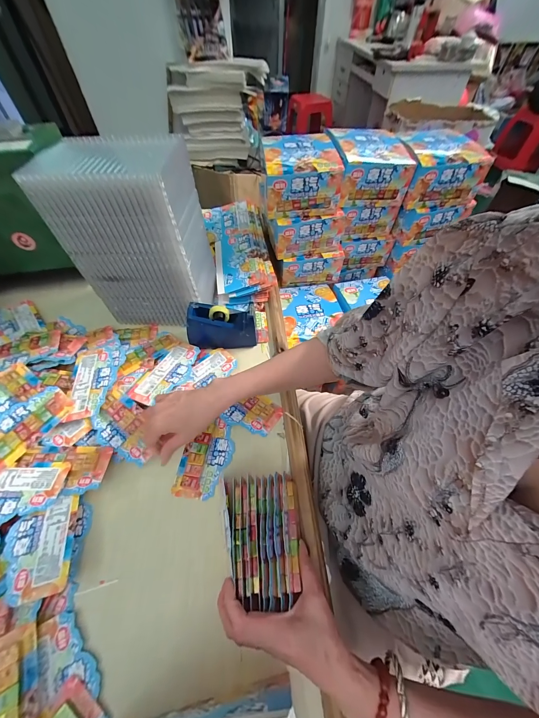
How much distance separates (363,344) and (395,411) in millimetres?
96

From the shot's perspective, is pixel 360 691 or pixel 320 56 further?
pixel 320 56

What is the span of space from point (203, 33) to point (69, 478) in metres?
2.053

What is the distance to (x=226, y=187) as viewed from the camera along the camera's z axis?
86.7 centimetres

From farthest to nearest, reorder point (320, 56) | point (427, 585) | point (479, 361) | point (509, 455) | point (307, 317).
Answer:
point (320, 56) > point (307, 317) > point (427, 585) > point (479, 361) > point (509, 455)

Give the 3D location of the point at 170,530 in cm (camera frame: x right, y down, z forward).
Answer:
(-14.1, 24.5, 39.3)

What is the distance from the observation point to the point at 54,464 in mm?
408

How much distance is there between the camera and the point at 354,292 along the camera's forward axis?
0.700 m

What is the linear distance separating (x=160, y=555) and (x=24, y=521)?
185mm

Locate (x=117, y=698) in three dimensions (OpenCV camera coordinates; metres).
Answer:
(-0.165, 0.370, 0.300)

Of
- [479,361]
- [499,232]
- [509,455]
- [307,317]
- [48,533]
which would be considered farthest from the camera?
[307,317]

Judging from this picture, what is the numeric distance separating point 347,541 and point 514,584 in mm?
225

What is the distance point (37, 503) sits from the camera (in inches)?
14.75

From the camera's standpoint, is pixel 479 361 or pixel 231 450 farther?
pixel 231 450

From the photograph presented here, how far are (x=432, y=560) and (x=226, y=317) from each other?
17.46 inches

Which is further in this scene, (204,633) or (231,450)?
(231,450)

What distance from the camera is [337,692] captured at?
26.7cm

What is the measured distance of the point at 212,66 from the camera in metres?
1.432

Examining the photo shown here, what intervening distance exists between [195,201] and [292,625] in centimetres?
63.1

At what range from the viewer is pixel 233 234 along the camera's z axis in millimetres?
717

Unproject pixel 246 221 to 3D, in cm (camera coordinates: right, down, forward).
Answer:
(-6.1, -36.3, 72.7)

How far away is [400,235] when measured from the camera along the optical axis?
691 mm

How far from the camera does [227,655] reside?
1.042 feet
